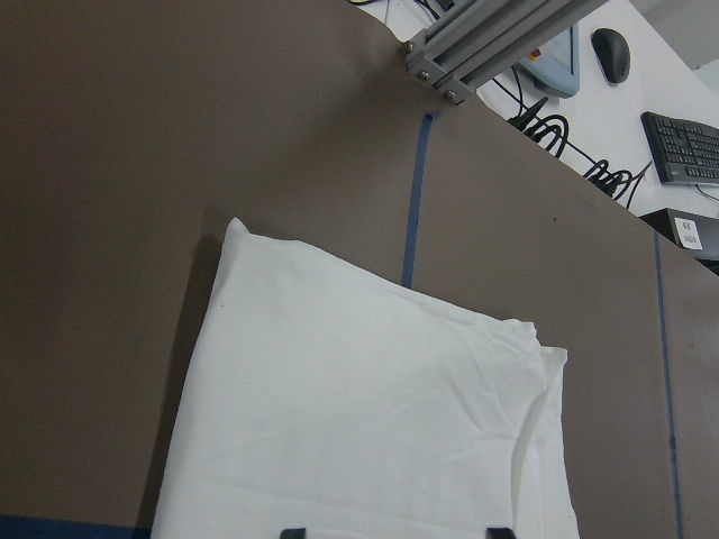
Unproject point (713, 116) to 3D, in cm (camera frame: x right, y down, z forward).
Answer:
(88.1, -39.0, 129.3)

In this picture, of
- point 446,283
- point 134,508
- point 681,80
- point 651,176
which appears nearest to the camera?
point 134,508

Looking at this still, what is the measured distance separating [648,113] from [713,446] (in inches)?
25.78

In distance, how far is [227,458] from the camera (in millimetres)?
281

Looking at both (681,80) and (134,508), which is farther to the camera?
(681,80)

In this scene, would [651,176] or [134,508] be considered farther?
[651,176]

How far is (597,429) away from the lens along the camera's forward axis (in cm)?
49.5

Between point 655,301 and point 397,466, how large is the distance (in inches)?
17.71

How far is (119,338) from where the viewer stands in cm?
26.5

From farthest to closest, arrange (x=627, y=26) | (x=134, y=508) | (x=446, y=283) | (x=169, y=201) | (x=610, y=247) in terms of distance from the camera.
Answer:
1. (x=627, y=26)
2. (x=610, y=247)
3. (x=446, y=283)
4. (x=169, y=201)
5. (x=134, y=508)

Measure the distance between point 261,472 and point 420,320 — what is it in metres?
0.161

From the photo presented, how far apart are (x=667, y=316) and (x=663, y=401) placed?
0.381ft

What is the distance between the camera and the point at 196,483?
0.878ft

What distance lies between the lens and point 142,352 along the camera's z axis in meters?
0.270

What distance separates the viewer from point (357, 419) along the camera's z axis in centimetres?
33.7

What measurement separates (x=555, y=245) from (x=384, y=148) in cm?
22.3

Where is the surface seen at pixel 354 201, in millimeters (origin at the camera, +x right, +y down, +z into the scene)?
(-4, -52, 382)

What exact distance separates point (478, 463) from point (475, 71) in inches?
12.40

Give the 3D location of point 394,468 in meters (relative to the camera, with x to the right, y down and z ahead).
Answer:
(0.023, 0.129, 0.344)

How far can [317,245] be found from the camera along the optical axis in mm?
353

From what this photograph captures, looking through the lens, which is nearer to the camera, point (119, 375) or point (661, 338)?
point (119, 375)

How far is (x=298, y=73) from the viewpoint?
38.0 cm

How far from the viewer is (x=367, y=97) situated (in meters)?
0.418
